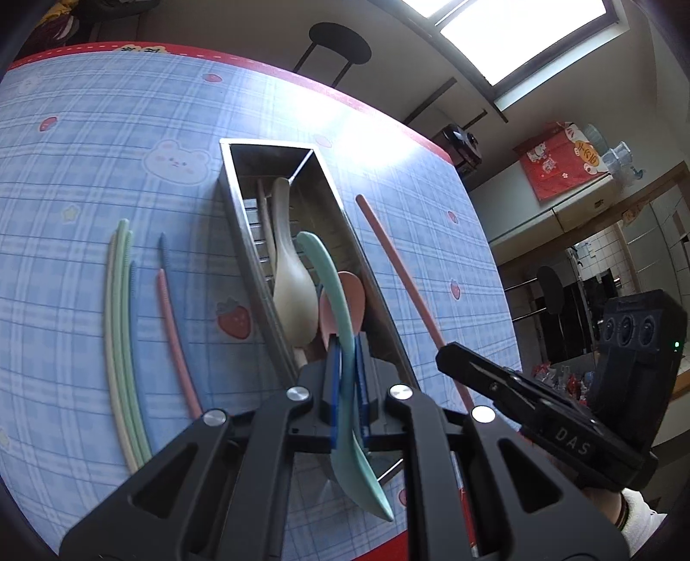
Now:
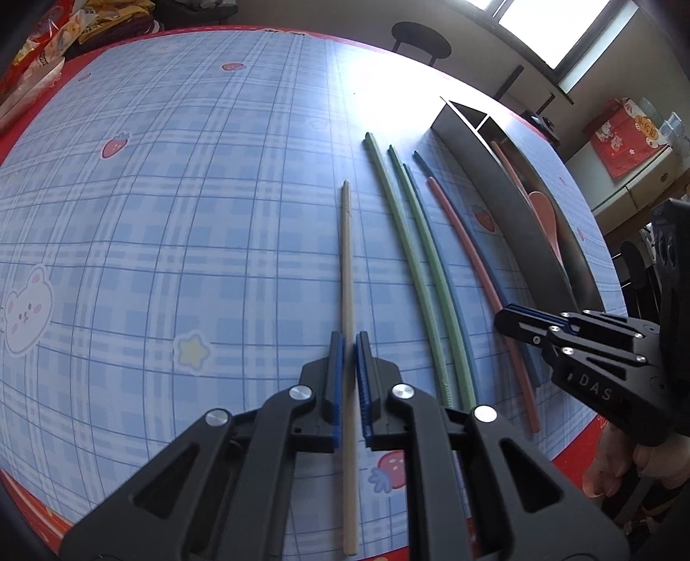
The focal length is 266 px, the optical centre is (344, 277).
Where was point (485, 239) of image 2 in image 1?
[222, 353]
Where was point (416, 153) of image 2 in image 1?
[163, 235]
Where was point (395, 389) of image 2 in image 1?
on the gripper
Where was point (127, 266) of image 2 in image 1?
out of view
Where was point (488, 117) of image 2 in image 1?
[312, 152]
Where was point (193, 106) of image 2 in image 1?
out of view
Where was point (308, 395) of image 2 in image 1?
on the gripper
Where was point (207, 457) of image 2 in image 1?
on the gripper
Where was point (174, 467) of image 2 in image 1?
on the gripper
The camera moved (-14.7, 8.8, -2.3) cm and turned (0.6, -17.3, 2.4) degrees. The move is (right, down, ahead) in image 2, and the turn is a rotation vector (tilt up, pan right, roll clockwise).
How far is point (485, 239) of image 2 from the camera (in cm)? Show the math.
Match in image 1: (222, 353)
Lens distortion: too large to triangulate
Depth by eye: about 20.1 cm
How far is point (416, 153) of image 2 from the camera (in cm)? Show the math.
Match in image 1: (163, 235)
Lens distortion: too large to triangulate
Depth by eye: about 21.4 cm
